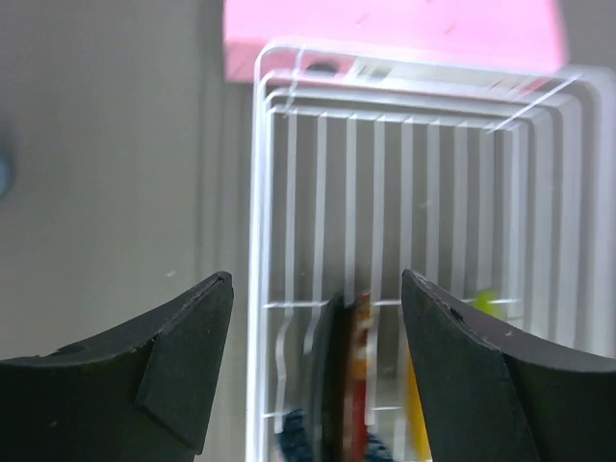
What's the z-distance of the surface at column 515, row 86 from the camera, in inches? 14.8 in from the camera.
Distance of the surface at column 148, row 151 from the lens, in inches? 14.3 in or so.
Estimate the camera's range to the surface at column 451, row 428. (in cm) It's about 9.2 cm away.
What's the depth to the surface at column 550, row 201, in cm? 44.2 cm, roughly.
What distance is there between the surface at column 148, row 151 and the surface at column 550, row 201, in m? I'd say 0.450 m.
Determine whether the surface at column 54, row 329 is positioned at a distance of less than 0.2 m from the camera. Nope.
